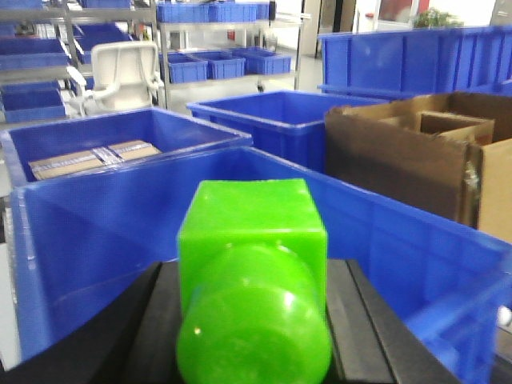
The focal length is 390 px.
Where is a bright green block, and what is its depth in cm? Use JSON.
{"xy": [253, 239], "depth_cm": 8.3}
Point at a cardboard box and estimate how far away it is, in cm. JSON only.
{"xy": [458, 180], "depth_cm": 48.1}
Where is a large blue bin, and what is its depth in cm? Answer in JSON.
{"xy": [90, 231], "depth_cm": 50.6}
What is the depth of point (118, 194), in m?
0.52
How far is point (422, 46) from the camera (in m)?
1.01
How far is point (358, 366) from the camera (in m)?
0.07
